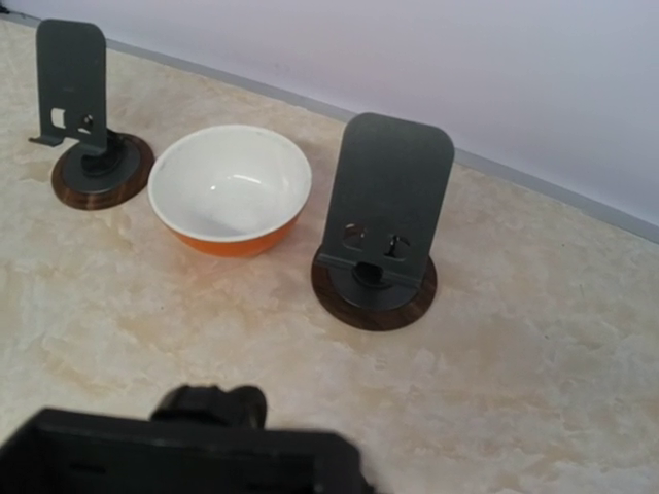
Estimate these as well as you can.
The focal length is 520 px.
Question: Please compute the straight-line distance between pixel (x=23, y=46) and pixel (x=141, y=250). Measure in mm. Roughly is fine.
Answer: 386 mm or so.

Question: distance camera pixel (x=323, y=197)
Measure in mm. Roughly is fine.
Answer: Around 440 mm.

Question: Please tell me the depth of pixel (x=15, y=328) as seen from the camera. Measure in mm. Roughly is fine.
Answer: The camera is 347 mm from pixel (x=15, y=328).

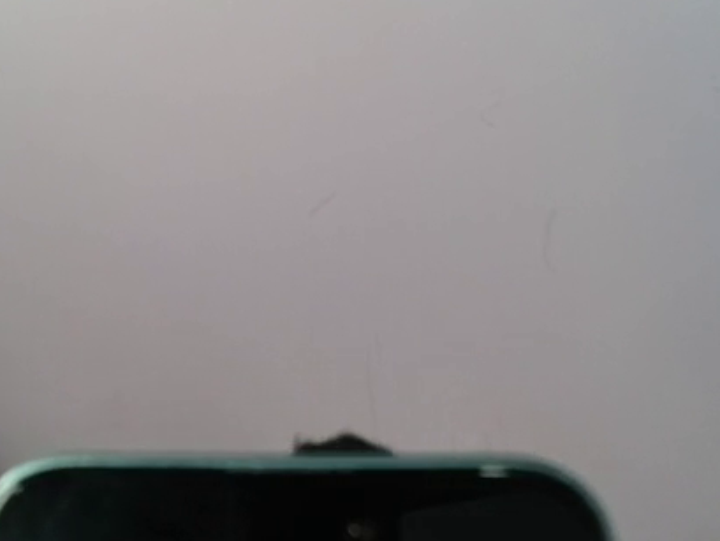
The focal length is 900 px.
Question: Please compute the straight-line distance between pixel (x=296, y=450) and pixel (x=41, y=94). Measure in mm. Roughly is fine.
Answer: 256 mm or so.

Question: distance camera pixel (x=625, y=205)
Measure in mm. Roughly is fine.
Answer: Around 524 mm.

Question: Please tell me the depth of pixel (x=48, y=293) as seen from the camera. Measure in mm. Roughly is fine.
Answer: The camera is 493 mm from pixel (x=48, y=293).

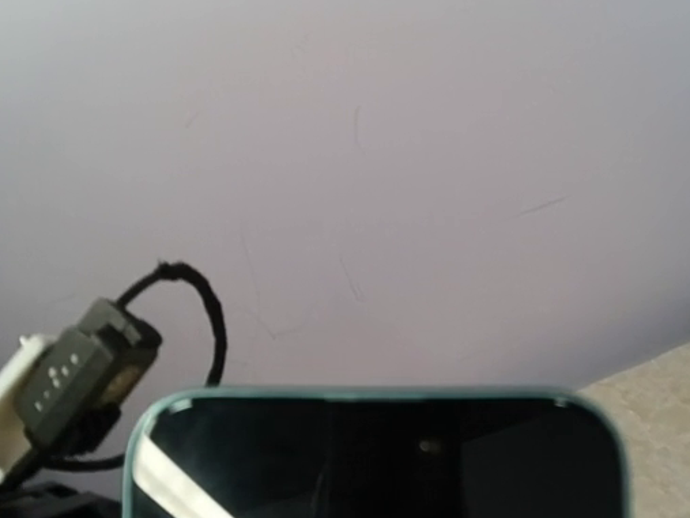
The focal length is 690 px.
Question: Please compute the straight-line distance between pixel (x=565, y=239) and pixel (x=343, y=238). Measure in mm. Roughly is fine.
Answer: 224 mm or so.

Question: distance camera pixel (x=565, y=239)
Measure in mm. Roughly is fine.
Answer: Around 659 mm.

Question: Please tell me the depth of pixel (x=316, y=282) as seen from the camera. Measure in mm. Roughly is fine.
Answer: The camera is 605 mm from pixel (x=316, y=282).

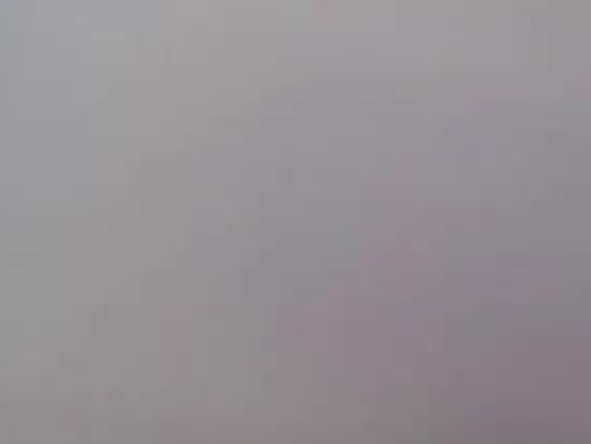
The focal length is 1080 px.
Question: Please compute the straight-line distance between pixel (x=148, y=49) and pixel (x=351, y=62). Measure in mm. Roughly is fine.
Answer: 49 mm or so.

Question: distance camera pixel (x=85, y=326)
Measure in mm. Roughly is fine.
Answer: Around 304 mm.

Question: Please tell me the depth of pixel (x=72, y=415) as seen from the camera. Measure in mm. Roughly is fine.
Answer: The camera is 322 mm from pixel (x=72, y=415).

